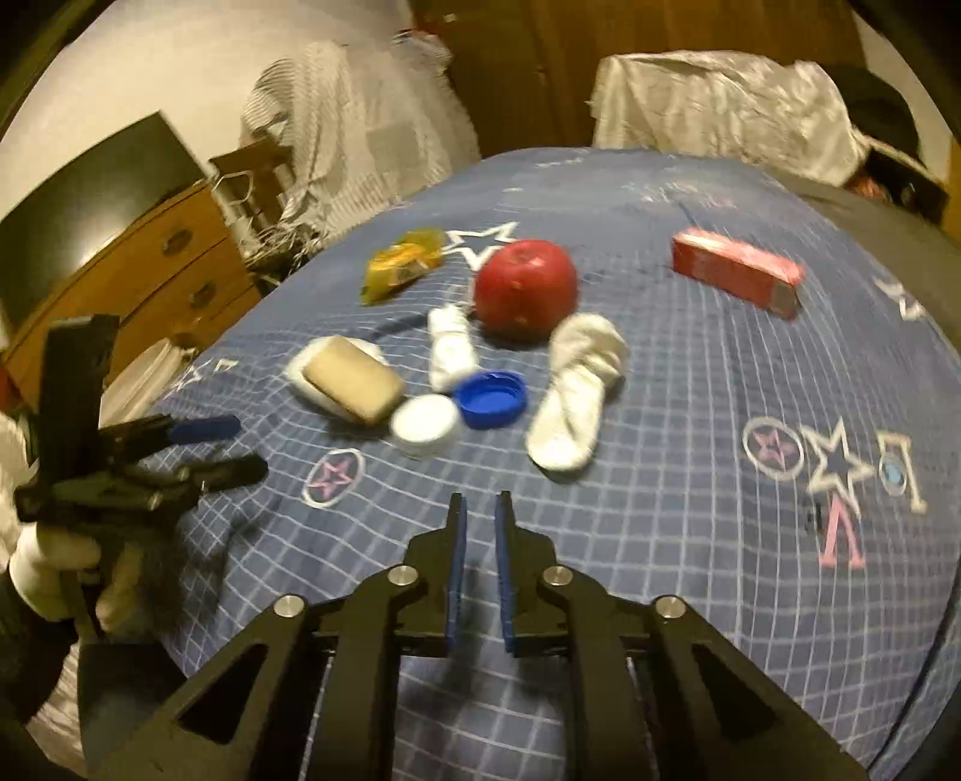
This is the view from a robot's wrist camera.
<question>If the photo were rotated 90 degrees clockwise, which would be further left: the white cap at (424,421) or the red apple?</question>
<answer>The white cap</answer>
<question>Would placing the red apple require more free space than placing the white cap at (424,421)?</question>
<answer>Yes</answer>
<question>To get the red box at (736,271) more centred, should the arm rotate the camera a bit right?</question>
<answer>Yes</answer>
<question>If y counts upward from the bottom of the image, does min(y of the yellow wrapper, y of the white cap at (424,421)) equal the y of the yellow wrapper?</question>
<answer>No</answer>
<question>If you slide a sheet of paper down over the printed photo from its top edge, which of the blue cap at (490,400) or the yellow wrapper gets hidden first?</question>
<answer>The yellow wrapper</answer>
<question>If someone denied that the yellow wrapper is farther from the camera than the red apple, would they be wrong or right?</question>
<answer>Wrong</answer>
